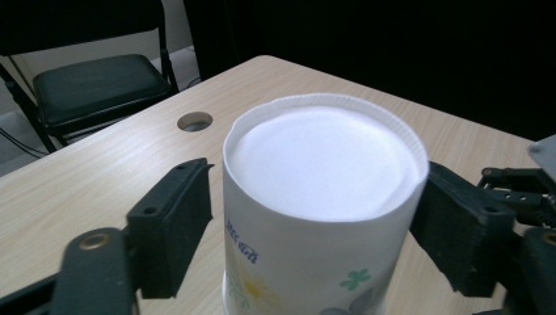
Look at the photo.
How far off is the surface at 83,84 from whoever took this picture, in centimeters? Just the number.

95.7

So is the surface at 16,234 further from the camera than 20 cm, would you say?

Yep.

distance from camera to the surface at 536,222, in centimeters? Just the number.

21.6

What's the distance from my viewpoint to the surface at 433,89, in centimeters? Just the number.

84.0

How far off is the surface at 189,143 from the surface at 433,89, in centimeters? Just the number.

76.6

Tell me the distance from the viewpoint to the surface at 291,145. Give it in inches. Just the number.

3.6

